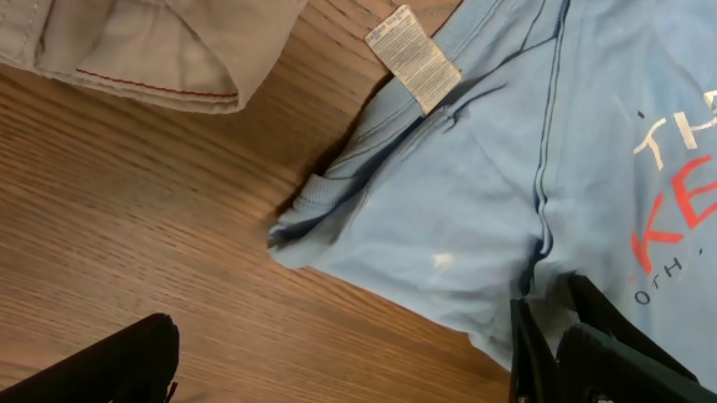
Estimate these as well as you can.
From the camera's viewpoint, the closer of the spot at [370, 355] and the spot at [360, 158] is the spot at [360, 158].
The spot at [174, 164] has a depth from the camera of 8.0 in.
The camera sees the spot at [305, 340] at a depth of 10.4 in.
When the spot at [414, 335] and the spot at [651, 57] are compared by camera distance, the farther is the spot at [414, 335].
